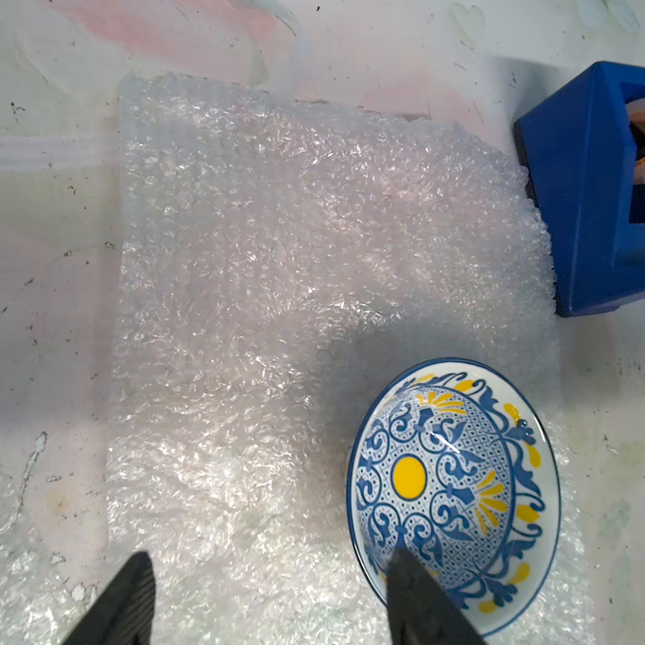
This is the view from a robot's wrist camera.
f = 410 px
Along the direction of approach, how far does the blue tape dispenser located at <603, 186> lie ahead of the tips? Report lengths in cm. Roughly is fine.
22 cm.

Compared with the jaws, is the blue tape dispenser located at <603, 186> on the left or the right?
Right.

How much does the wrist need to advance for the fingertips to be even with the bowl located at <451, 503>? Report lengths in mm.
104 mm.

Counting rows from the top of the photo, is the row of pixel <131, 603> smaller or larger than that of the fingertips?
Larger.

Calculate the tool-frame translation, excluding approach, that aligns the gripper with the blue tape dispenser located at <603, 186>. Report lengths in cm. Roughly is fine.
Right 22 cm, up 4 cm.

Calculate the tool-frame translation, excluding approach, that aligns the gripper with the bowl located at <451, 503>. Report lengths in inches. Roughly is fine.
Right 4 in, down 4 in.

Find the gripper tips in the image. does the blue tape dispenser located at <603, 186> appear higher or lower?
Higher.

